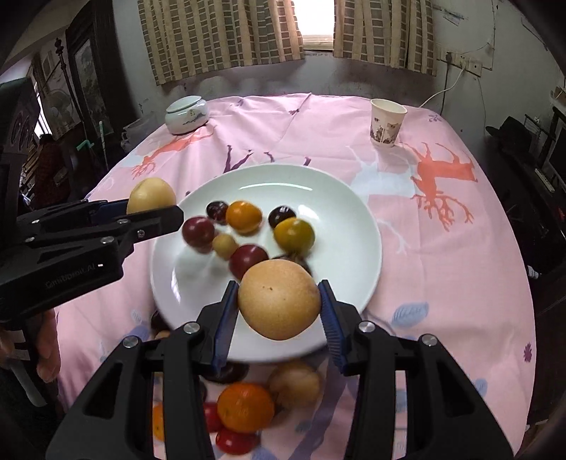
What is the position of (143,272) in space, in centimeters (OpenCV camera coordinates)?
(-18.6, 5.6, 25.0)

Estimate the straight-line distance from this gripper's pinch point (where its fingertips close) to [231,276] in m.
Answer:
0.114

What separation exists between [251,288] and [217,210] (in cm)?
17.9

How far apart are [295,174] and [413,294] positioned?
0.214 meters

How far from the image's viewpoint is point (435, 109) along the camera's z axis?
0.746 m

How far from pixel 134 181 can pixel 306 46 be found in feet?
3.195

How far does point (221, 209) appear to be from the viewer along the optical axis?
0.870 ft

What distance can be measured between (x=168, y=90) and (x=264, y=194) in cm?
139.7

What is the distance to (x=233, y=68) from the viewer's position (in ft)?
3.076

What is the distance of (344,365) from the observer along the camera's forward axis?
0.065 metres

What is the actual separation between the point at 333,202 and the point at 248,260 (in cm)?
13.2

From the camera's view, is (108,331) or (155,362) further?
(108,331)

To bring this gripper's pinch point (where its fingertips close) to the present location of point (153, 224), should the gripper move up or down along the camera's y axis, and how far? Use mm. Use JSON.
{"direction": "up", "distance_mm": 41}

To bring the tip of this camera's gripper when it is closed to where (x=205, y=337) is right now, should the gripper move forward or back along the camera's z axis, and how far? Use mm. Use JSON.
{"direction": "back", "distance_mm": 54}

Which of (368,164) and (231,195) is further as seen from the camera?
(368,164)

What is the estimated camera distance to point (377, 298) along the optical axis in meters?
0.197

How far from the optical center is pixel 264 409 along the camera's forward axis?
0.122 m

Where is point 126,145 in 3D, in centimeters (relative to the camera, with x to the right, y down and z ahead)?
(-97.1, -54.4, 104.8)

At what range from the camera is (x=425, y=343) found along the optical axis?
0.062 m

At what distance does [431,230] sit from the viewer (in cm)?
23.3

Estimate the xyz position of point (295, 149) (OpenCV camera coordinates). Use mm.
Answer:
(30, -155, 391)

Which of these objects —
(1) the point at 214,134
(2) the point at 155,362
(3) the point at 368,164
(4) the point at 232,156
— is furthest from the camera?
(1) the point at 214,134

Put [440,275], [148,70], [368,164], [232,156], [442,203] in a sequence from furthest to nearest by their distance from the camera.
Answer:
1. [148,70]
2. [232,156]
3. [368,164]
4. [442,203]
5. [440,275]

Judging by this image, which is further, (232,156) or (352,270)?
(232,156)

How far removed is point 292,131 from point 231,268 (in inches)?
13.91

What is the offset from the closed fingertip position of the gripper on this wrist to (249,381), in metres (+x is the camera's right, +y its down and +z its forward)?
(-0.029, 0.099, 0.033)

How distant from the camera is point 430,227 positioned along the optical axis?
23.6cm
